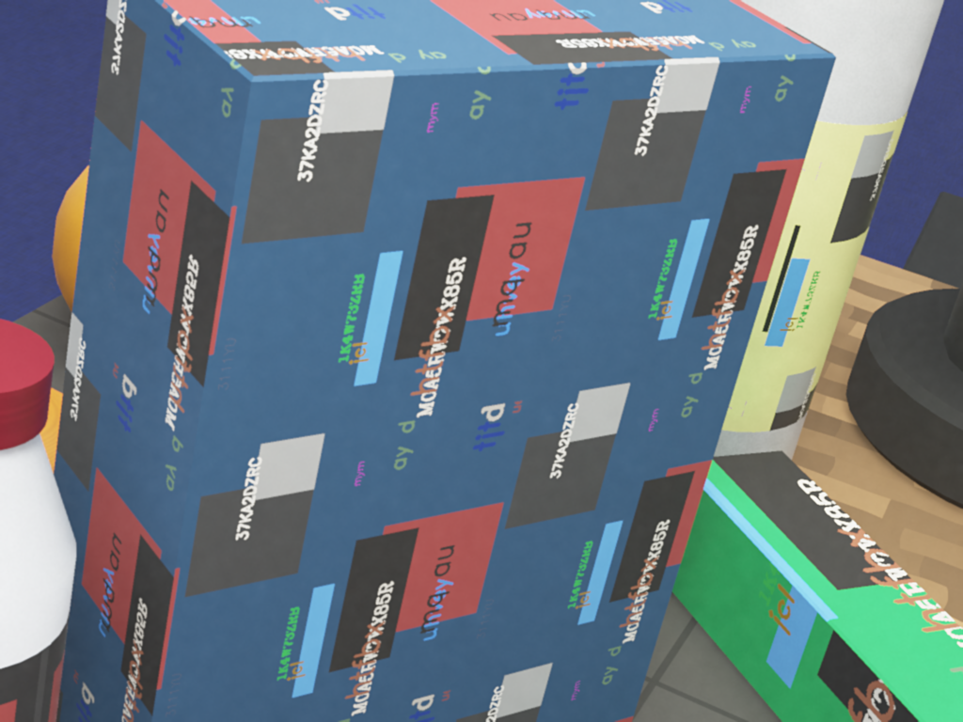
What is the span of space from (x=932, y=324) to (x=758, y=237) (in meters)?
0.319

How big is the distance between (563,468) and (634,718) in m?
0.122

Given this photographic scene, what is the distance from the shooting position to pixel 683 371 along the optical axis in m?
0.462

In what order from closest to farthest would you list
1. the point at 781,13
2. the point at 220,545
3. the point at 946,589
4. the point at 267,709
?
the point at 220,545 → the point at 267,709 → the point at 781,13 → the point at 946,589

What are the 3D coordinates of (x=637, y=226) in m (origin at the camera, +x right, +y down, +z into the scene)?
(0.035, -0.030, 0.426)

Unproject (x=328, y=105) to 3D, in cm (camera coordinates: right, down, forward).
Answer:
(-2.9, -4.8, 36.1)

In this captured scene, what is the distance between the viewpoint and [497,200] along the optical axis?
0.398 m

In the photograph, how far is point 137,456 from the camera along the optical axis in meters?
0.408

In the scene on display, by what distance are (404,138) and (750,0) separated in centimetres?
22.0

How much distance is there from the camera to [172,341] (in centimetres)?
38.8

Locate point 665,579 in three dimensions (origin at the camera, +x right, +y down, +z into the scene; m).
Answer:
(0.048, 0.058, 0.501)

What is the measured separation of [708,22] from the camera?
436mm

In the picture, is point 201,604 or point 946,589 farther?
point 946,589

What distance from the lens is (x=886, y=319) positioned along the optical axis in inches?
29.36

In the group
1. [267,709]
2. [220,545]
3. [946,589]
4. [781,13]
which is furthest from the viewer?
[946,589]

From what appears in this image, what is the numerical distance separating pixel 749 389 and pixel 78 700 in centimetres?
25.6

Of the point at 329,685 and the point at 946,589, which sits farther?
the point at 946,589

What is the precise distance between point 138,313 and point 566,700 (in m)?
0.173

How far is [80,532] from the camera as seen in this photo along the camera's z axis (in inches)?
17.27

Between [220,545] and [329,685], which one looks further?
[329,685]

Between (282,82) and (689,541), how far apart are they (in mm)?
285

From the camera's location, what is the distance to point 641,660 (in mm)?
514

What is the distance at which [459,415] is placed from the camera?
42.5cm
